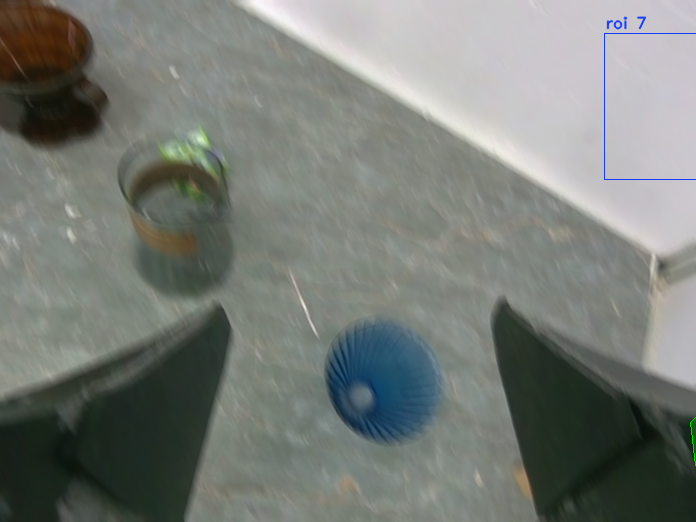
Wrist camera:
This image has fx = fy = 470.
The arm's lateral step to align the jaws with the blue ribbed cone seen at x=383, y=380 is 0.018 m to the right.
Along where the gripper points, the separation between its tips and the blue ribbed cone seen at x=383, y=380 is 0.103 m.
